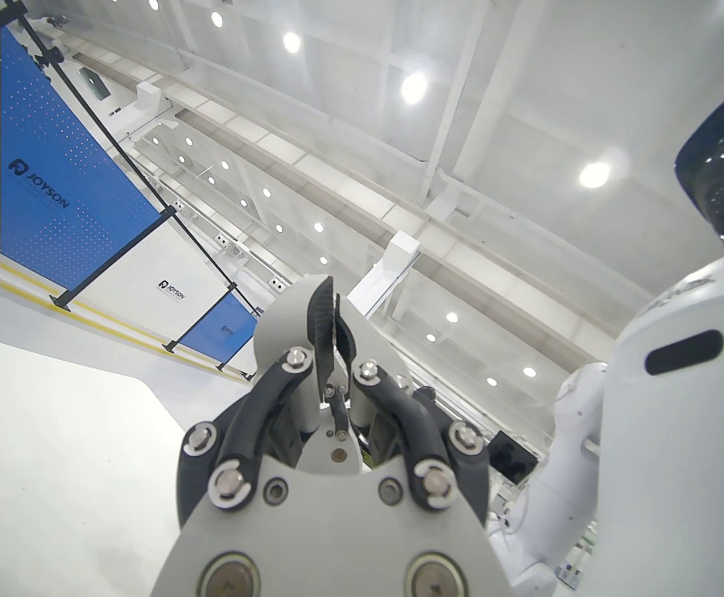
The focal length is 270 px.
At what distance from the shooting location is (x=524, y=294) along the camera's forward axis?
416.0 cm

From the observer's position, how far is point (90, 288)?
6.925ft

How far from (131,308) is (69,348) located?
1012 millimetres

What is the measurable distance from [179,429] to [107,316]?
2.520 metres

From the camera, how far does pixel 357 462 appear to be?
0.203 metres

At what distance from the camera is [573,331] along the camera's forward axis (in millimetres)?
3956

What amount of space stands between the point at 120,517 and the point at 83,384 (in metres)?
0.275

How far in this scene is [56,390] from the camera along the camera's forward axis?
395 mm

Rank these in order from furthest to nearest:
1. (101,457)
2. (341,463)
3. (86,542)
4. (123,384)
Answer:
(123,384) > (101,457) > (86,542) > (341,463)

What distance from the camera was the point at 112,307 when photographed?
237.9 centimetres

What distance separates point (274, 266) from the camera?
775.5 centimetres

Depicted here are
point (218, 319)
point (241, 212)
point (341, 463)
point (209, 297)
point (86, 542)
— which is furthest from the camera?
point (241, 212)

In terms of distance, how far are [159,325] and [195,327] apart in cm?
52.0

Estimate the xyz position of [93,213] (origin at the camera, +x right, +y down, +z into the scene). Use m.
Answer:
(-1.763, -0.621, 1.807)

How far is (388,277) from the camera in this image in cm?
453.5

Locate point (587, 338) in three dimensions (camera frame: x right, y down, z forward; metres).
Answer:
(3.719, 0.564, 3.910)

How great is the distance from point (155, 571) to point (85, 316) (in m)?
2.658

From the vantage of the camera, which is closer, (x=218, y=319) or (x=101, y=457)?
(x=101, y=457)

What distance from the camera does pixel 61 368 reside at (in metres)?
0.444

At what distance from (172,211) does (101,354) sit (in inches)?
49.79

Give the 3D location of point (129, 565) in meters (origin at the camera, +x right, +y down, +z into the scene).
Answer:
(-0.235, 0.291, 0.264)

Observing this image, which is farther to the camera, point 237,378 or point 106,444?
point 237,378

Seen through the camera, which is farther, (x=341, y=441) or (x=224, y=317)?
(x=224, y=317)
